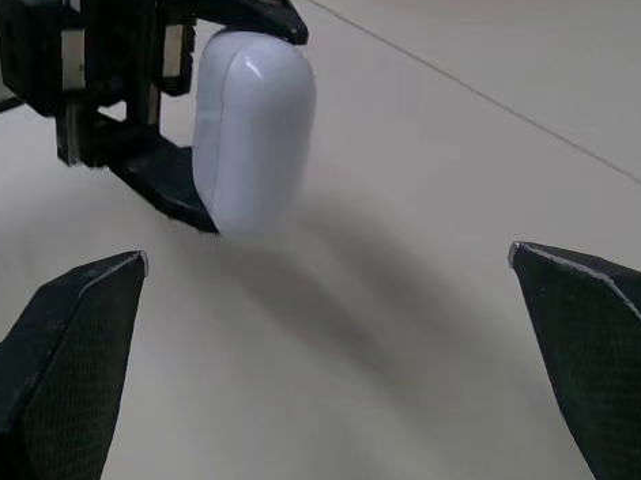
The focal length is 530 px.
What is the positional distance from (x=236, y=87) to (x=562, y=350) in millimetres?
88

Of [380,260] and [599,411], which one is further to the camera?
[380,260]

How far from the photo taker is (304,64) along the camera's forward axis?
12.7cm

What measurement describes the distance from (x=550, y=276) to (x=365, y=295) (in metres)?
0.15

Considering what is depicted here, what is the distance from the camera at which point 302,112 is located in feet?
0.42

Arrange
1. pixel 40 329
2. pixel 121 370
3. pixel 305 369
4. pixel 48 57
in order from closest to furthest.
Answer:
pixel 40 329 → pixel 121 370 → pixel 48 57 → pixel 305 369

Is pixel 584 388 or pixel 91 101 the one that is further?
pixel 91 101

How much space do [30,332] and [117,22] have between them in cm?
14.1

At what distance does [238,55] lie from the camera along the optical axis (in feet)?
0.41

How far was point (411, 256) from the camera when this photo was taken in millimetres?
250

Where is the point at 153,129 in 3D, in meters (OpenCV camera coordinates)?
(-0.063, -0.042, 0.196)

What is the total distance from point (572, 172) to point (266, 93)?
0.20 meters

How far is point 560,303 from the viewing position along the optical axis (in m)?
0.09

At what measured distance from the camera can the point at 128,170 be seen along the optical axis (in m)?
0.18

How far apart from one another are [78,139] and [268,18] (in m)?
0.09

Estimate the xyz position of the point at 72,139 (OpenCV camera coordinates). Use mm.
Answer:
(-87, -35, 179)

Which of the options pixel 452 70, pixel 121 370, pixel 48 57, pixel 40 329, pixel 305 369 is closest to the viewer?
pixel 40 329

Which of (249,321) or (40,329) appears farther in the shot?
(249,321)

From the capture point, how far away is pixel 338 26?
413mm

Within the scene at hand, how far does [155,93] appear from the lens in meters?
0.19

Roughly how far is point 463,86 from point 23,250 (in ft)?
0.94

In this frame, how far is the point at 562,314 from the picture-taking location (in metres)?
0.09

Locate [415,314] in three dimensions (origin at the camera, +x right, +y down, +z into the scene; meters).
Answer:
(0.040, 0.031, 0.229)
